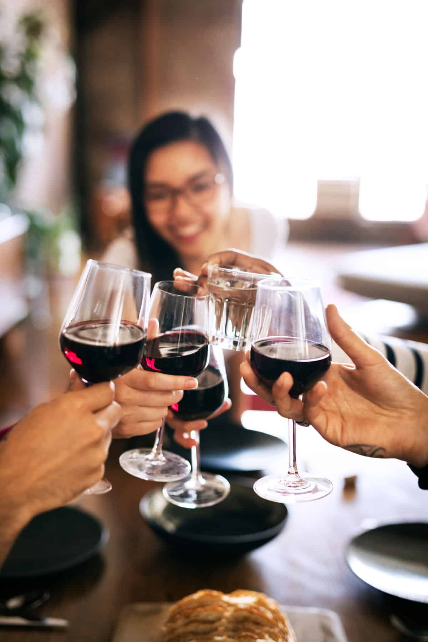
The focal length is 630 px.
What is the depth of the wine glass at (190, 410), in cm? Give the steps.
Opposite edges: (211, 345), (214, 505)
Real size: about 23.6 cm
Size in pixels = sqrt((214 - 211)^2 + (505 - 345)^2) = 160 px
Distance from the camera = focal length * real size / size in pixels = 630 * 23.6 / 160 = 92.9 cm
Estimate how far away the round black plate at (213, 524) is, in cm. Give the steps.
Opposite edges: (146, 523), (287, 507)
Real size: about 23.3 cm
Size in pixels = sqrt((287 - 146)^2 + (523 - 507)^2) = 142 px
Distance from the camera = focal length * real size / size in pixels = 630 * 23.3 / 142 = 103.4 cm
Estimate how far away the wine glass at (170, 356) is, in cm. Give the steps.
Opposite edges: (185, 281), (151, 481)
Real size: about 25.5 cm
Size in pixels = sqrt((185 - 151)^2 + (481 - 281)^2) = 203 px
Distance from the camera = focal length * real size / size in pixels = 630 * 25.5 / 203 = 79.1 cm
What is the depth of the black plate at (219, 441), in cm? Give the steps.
Opposite edges: (167, 435), (286, 452)
Real size: about 25.1 cm
Size in pixels = sqrt((286 - 167)^2 + (452 - 435)^2) = 120 px
Distance from the camera = focal length * real size / size in pixels = 630 * 25.1 / 120 = 131.8 cm
